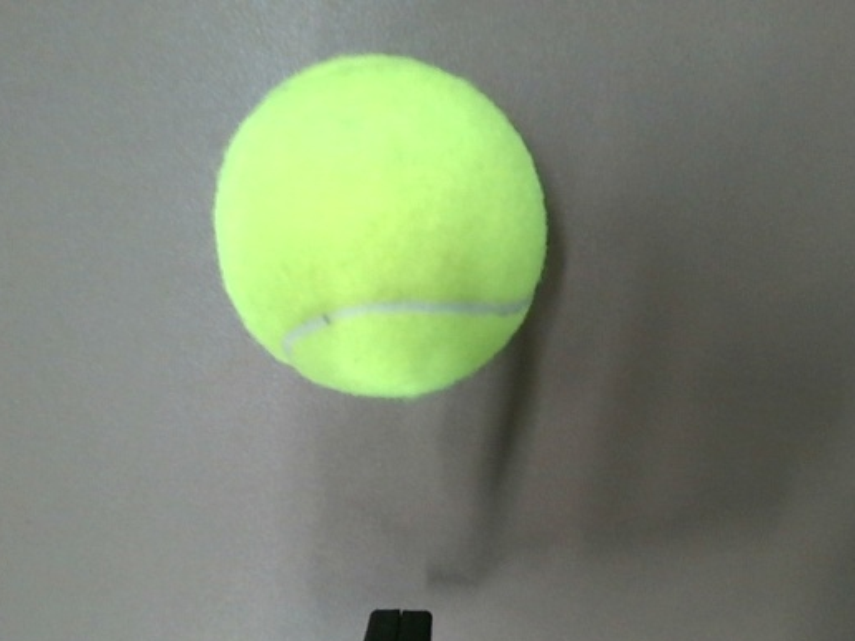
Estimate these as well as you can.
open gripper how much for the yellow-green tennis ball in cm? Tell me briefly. About 6.9 cm.
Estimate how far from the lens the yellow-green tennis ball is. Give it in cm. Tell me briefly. Maybe 11.9 cm.
